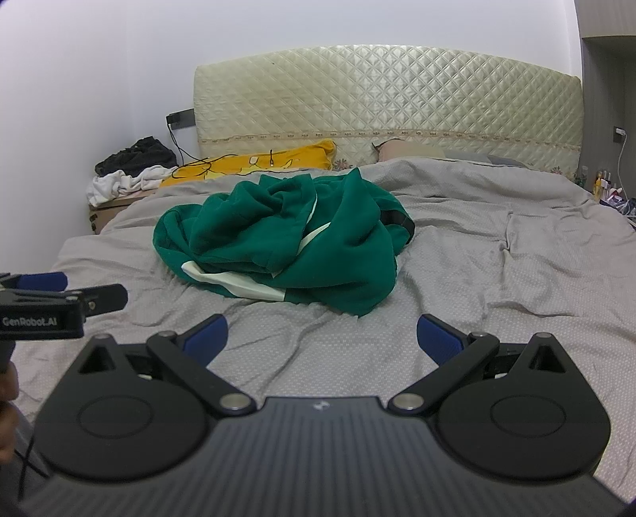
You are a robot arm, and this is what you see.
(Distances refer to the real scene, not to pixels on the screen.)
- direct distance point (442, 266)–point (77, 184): 1.36 m
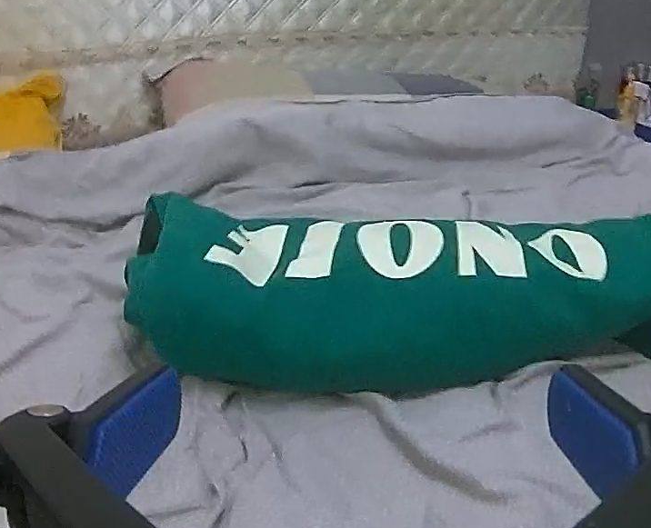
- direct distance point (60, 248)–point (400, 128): 0.52 m
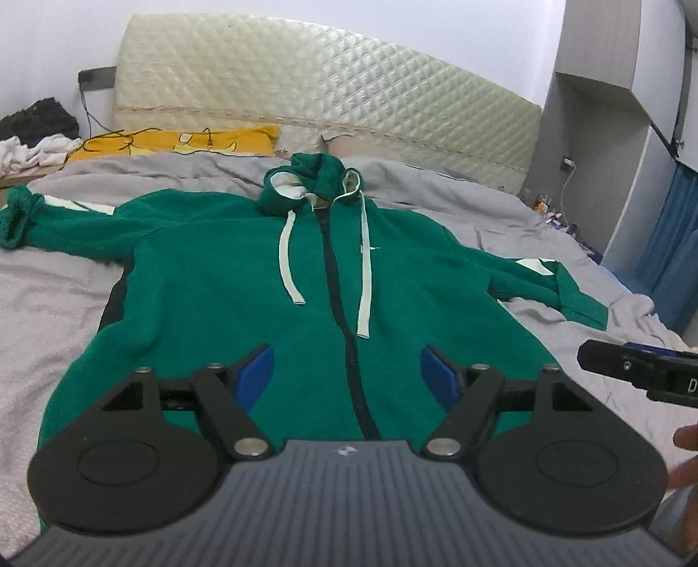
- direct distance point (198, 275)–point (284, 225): 0.23 m
